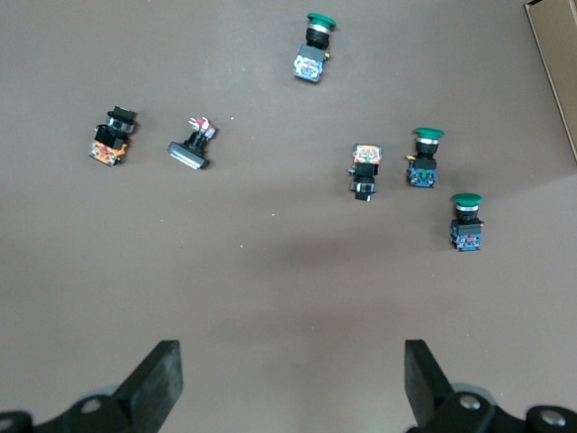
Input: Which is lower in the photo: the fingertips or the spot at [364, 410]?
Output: the spot at [364, 410]
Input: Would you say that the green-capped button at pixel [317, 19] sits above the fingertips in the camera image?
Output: yes
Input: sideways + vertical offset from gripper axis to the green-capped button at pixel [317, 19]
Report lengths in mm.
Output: right 15 millimeters, up 264 millimeters
